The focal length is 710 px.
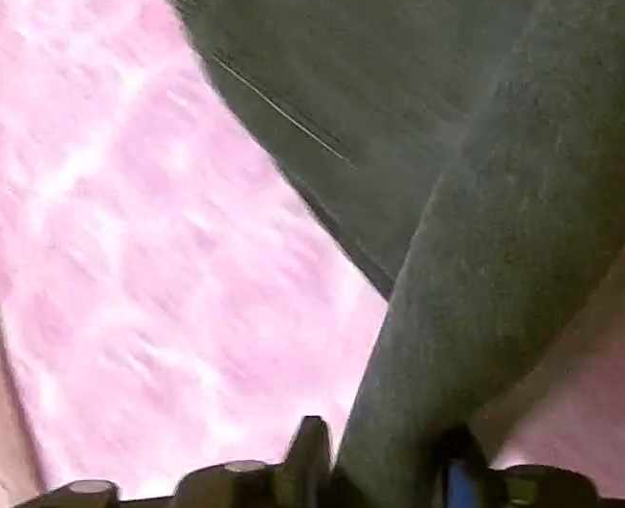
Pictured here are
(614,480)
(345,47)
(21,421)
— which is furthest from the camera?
(21,421)

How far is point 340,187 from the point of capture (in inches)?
16.23

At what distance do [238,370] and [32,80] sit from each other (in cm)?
41.5

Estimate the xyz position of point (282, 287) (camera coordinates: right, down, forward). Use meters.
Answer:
(-0.019, 0.021, 0.452)

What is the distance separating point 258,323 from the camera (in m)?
0.456

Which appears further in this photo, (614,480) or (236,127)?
(236,127)

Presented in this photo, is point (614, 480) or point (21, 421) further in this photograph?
point (21, 421)

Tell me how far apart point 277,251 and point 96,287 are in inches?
6.91

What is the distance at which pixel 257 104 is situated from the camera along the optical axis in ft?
1.494

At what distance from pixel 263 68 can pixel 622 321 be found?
0.274 meters

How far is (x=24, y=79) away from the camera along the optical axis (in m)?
0.689

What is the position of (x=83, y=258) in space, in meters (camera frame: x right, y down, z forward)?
(-0.189, 0.003, 0.565)

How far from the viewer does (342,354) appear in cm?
41.7

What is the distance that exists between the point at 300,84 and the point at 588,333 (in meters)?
0.230

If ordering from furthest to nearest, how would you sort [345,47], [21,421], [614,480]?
[21,421], [345,47], [614,480]

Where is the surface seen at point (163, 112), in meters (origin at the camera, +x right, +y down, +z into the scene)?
(-0.120, -0.112, 0.553)

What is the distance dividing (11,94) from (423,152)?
0.509 m

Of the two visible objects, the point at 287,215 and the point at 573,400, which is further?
the point at 287,215

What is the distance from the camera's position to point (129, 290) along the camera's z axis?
1.730ft

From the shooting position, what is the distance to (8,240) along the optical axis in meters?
0.635

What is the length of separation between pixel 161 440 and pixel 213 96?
254 millimetres

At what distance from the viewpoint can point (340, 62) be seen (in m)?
0.426

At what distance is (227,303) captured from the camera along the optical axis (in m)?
0.474
